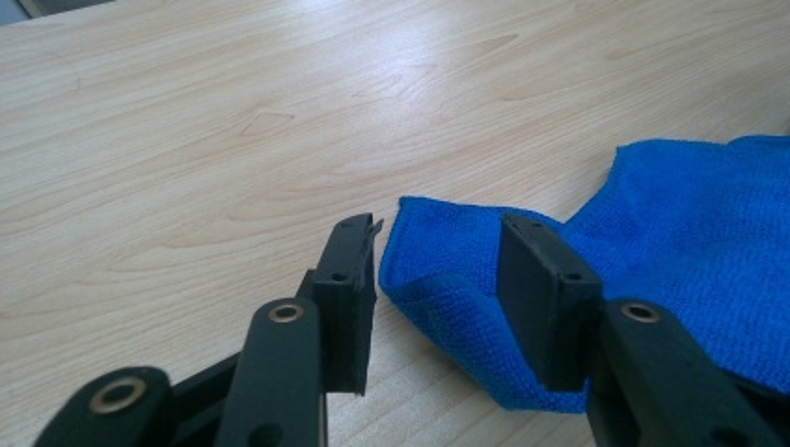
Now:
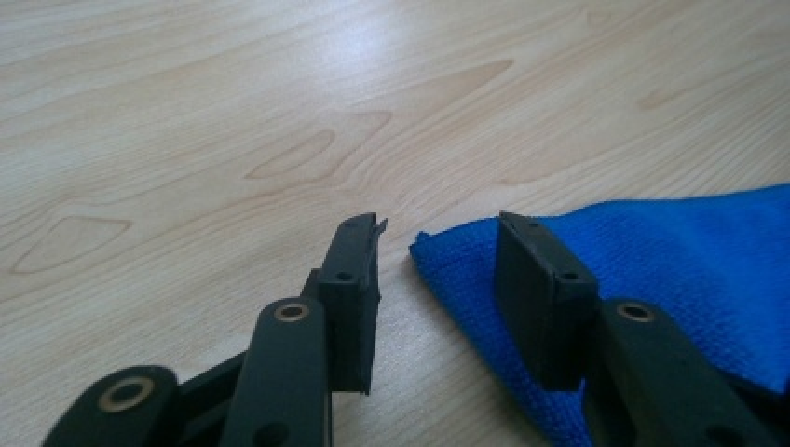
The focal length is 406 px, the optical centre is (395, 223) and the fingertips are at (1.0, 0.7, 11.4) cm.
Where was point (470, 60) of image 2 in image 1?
[488, 35]
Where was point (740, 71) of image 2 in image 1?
[691, 35]
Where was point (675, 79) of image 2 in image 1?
[637, 41]
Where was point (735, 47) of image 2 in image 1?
[690, 20]
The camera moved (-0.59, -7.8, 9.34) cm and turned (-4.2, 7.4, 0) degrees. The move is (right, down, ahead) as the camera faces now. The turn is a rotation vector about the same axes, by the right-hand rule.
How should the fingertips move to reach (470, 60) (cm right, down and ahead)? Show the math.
Match in image 1: (488, 35)
Lens distortion: small
Corrected for the turn = (488, 35) rotated by (4.2, -7.4, 0) degrees = (437, 2)
Shift in y = 2 − 60 = -58 px
Pixels from centre = 2 − 223 = -221 px
Depth = (focal length × move down − pixels from centre × move ahead) ÷ shift = (406 × (-7.8) − (-221) × 9.34) ÷ (-58) = (-3166.8 − (-2064.14)) ÷ (-58) = -1102.66 ÷ (-58) = 19.0 cm
Right of the camera = (x − centre x) × depth ÷ focal length = (470 − 395) × 19.0 ÷ 406 = 3.5 cm
Down from the camera = (y − centre y) × depth ÷ focal length = (60 − 223) × 19.0 ÷ 406 = -7.6 cm
From the fingertips = (right, down, depth) − fingertips = (3.5, -7.6, 19.0) − (1.0, 0.7, 11.4) = (2.5, -8.3, 7.6) cm
Between the fingers? no
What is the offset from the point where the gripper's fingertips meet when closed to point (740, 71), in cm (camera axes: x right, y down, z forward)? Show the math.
Match in image 1: (691, 35)
Lens distortion: small
Corrected for the turn = (691, 35) rotated by (4.2, -7.4, 0) degrees = (626, 15)
Shift in x = 626 − 740 = -114 px
Pixels from centre = 626 − 395 = 231 px
Depth = (focal length × move right − pixels from centre × move ahead) ÷ shift = (406 × (-0.59) − 231 × 9.34) ÷ (-114) = (-239.54 − 2157.54) ÷ (-114) = -2397.08 ÷ (-114) = 21.0 cm
Right of the camera ≈ 18.0 cm
Down from the camera ≈ -8.0 cm
From the fingertips = (right, down, depth) − fingertips = (18.0, -8.0, 21.0) − (1.0, 0.7, 11.4) = (17.0, -8.7, 9.6) cm
Between the fingers? no
